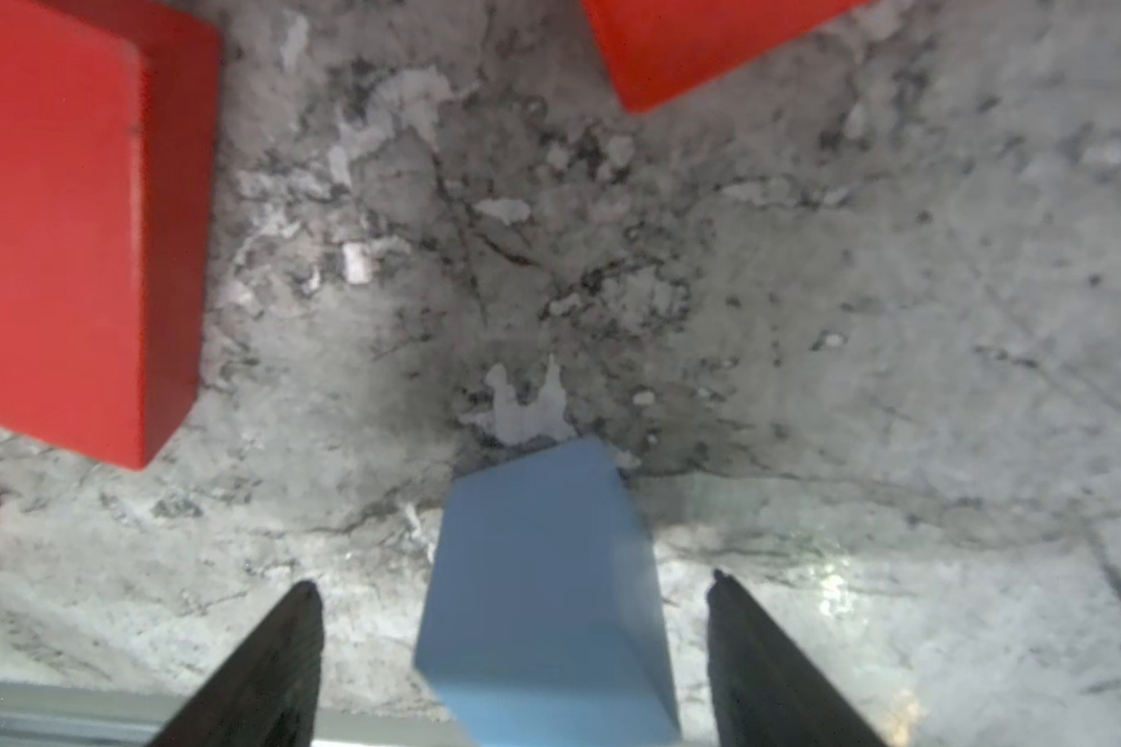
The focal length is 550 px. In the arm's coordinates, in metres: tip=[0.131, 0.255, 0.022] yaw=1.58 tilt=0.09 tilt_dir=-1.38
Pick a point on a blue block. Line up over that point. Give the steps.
Blue block: at (545, 637)
Where the gripper would land: (520, 617)
Offset right in the image ≈ 0.004 m
Offset up in the image ≈ 0.013 m (measured in the arm's xy plane; from this camera angle, the point appears below the landing spot)
Image right, in the arm's axes = (cos(yaw), sin(yaw)) = (cos(1.58), sin(1.58)) = (-0.009, 1.000)
Image up, in the arm's axes = (-sin(yaw), cos(yaw)) = (-1.000, -0.009)
Move = offset right × image right + offset up × image up = 0.004 × (-0.009, 1.000) + 0.013 × (-1.000, -0.009) = (-0.013, 0.004) m
New position = tip + move = (0.131, 0.255) + (-0.013, 0.004) = (0.118, 0.259) m
Length of the move = √((-0.013)² + 0.004²) = 0.014 m
Lined up to begin with (within 0.02 m)? 0.014 < 0.02, so yes
